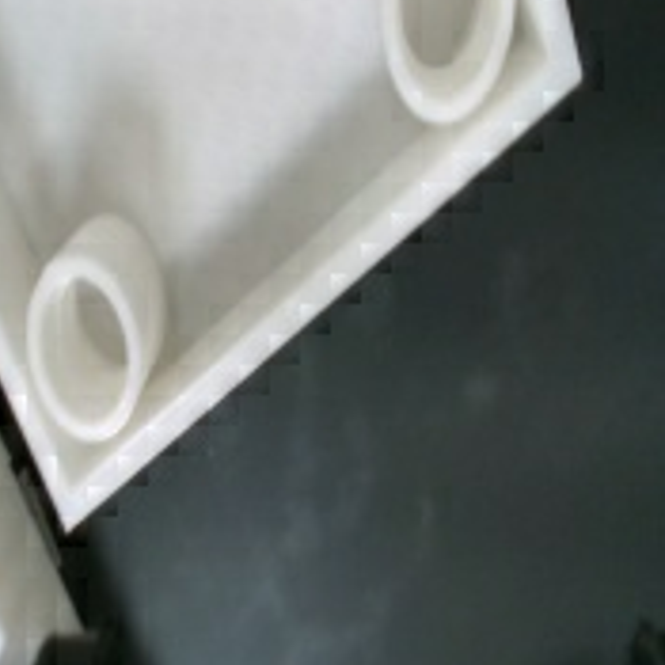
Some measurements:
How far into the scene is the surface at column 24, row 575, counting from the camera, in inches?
7.8 in

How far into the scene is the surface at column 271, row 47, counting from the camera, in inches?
7.1 in

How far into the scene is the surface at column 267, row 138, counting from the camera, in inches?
7.3 in

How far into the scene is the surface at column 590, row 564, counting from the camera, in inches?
8.4 in

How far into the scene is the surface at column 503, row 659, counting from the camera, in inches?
8.7 in

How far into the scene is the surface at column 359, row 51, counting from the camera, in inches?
7.0 in

